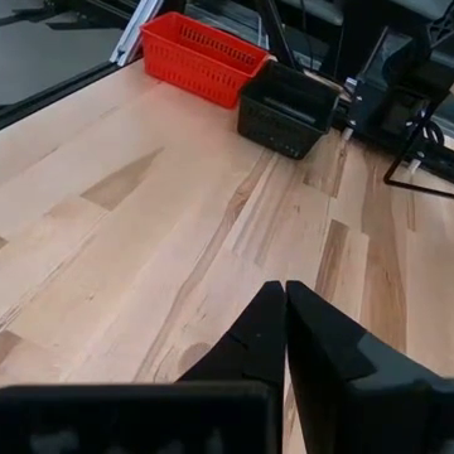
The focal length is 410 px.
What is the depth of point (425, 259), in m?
0.44
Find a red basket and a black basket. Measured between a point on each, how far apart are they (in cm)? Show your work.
Red basket: pixel (199, 58), depth ~ 51.0 cm
Black basket: pixel (289, 101), depth ~ 58.5 cm
Offset in the image plane ~ 12.3 cm
Depth offset = 58.5 - 51.0 = 7.5 cm
Straight-line distance = sqrt(offset in the image plane**2 + depth offset**2) = sqrt(12.3**2 + 7.5**2) = 14.4 cm
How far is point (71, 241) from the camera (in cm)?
30.7
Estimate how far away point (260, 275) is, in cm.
34.6
